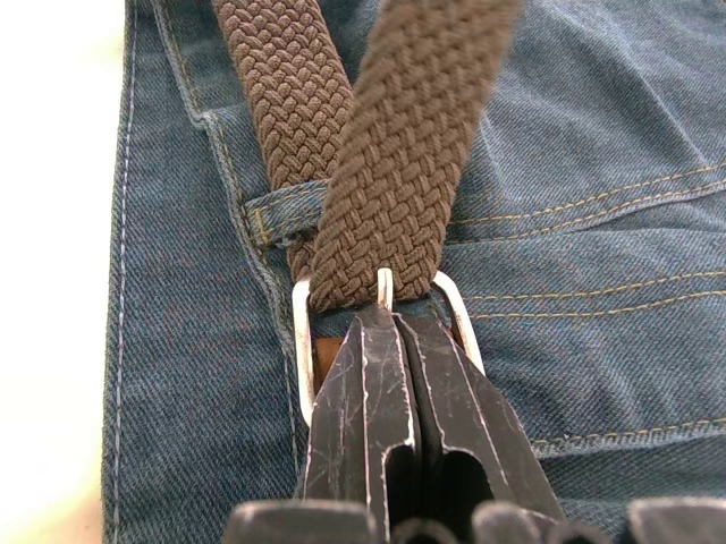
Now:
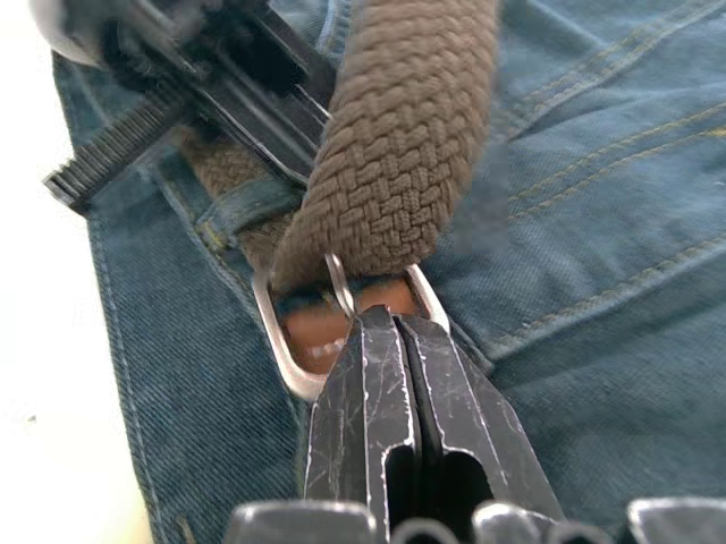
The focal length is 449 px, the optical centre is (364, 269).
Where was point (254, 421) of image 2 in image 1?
[252, 456]
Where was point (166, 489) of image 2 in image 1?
[132, 510]
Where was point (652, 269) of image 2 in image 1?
[708, 422]
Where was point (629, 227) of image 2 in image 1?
[692, 367]
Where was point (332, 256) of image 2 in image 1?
moved
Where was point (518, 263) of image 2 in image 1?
[577, 370]
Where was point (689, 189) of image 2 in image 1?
out of view
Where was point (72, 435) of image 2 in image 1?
[34, 406]
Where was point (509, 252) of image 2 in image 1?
[570, 355]
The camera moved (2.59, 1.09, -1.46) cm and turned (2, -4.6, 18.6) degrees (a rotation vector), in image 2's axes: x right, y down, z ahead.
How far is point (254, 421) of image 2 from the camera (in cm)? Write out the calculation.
Match in image 1: (252, 456)
Lens distortion: small
Corrected for the turn = (252, 456) rotated by (-2, 4.6, -18.6) degrees = (355, 493)
Shift in x = 355 - 254 = 101 px
Pixels from centre = 355 - 364 = -9 px
Depth = (focal length * move right - pixels from centre * move ahead) / shift = (449 * 2.59 - (-9) * (-1.46)) / 101 = (1162.91 - 13.14) / 101 = 1149.77 / 101 = 11.4 cm
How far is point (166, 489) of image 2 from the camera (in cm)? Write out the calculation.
Match in image 1: (132, 510)
Lens distortion: small
Corrected for the turn = (132, 510) rotated by (-2, 4.6, -18.6) degrees = (260, 578)
Shift in x = 260 - 166 = 94 px
Pixels from centre = 260 - 364 = -104 px
Depth = (focal length * move right - pixels from centre * move ahead) / shift = (449 * 2.59 - (-104) * (-1.46)) / 94 = (1162.91 - 151.84) / 94 = 1011.07 / 94 = 10.8 cm
